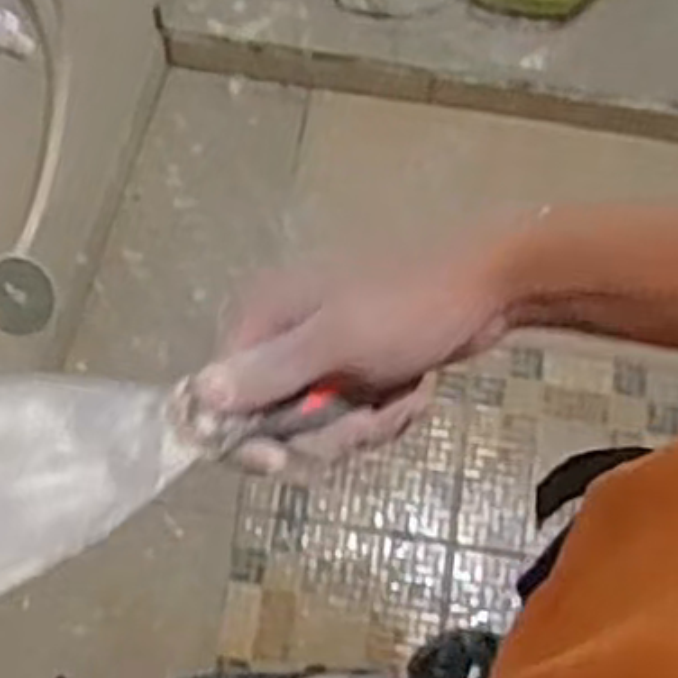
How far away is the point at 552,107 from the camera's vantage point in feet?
5.611

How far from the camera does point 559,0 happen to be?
1677 mm

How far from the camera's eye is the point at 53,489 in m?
0.447

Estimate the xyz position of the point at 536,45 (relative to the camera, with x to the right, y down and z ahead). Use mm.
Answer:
(253, -377, 1675)

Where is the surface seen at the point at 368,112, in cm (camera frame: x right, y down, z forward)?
(3.9, -29.7, 169.5)

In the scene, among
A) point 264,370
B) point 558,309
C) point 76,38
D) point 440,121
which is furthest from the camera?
point 440,121

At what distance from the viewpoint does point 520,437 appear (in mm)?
1606

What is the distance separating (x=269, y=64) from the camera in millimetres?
1638

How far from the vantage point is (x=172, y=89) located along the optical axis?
5.267 ft

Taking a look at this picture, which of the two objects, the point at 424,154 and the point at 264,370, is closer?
the point at 264,370

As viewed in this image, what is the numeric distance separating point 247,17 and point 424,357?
1.214 meters

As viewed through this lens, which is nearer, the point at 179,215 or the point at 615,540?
the point at 615,540

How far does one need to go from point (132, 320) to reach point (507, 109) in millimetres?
563

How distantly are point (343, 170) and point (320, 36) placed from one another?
7.01 inches

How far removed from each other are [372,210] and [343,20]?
0.815 feet

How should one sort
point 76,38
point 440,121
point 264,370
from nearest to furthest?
point 264,370
point 76,38
point 440,121

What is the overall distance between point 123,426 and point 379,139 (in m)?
1.280

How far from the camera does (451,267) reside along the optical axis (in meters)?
1.716

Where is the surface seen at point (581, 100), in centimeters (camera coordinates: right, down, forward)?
(31.4, -31.1, 170.0)

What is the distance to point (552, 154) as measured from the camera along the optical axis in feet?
5.723

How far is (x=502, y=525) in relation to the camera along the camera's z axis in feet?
5.237

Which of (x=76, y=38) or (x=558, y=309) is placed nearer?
(x=558, y=309)

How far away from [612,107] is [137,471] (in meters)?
1.368
